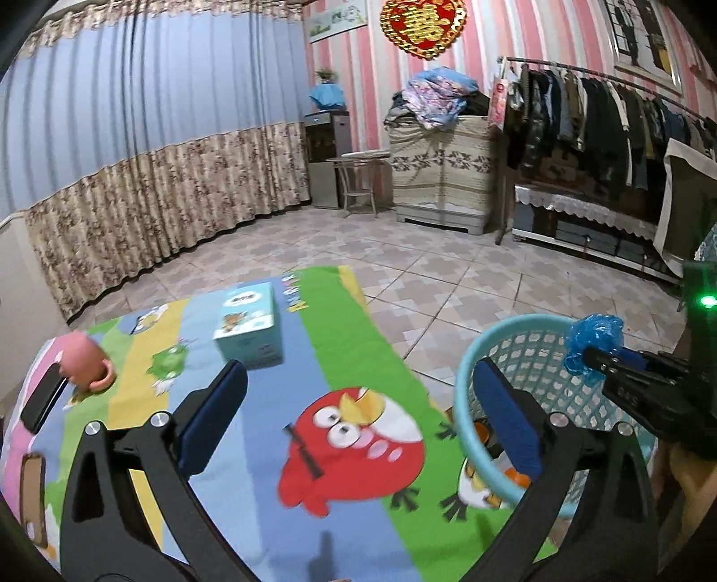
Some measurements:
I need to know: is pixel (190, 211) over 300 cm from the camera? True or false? False
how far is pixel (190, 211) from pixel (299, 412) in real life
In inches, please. approx 94.7 in
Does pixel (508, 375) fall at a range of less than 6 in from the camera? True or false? False
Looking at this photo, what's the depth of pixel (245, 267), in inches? I'd say 67.0 in.
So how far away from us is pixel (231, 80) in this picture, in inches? It's about 72.4 in away.
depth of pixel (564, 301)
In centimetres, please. I'd estimate 109.9 cm.
